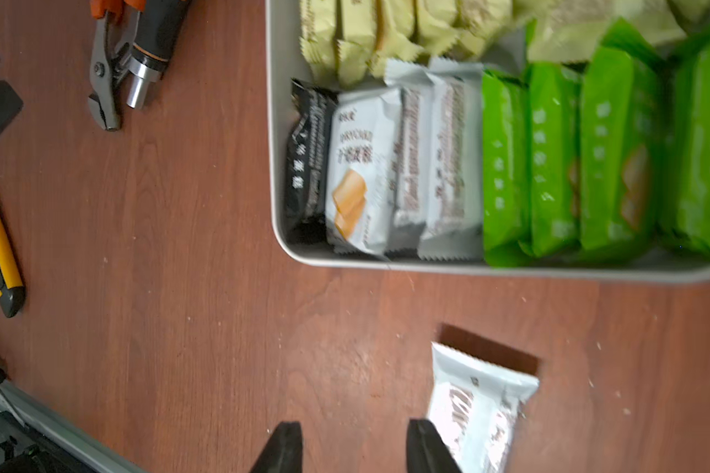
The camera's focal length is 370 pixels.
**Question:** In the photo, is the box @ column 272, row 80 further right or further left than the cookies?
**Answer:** left

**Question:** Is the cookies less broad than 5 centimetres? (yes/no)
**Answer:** Yes

